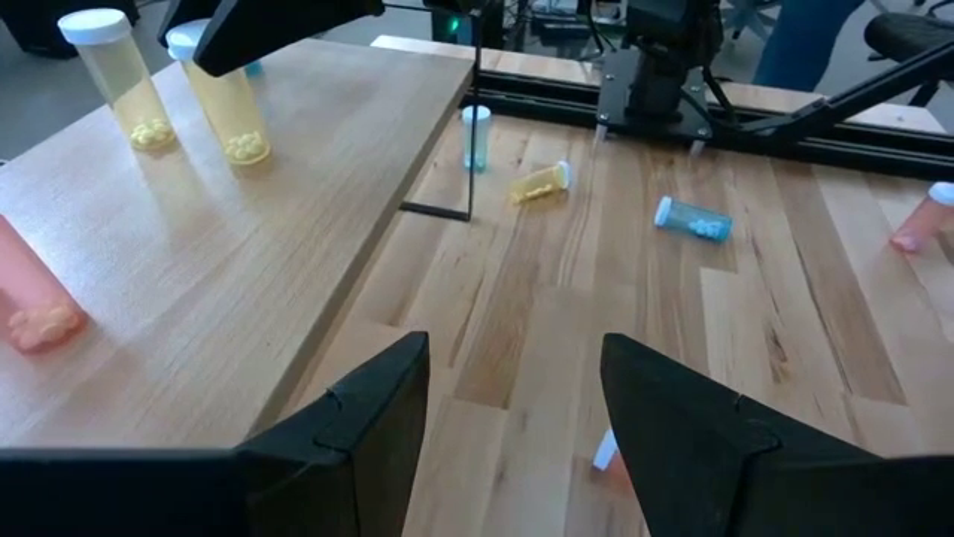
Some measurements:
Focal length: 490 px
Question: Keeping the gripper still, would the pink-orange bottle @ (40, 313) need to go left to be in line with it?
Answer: No.

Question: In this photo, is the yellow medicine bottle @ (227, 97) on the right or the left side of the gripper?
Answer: left

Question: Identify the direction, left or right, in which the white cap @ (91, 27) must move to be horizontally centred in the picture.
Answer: right

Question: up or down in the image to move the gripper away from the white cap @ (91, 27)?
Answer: down

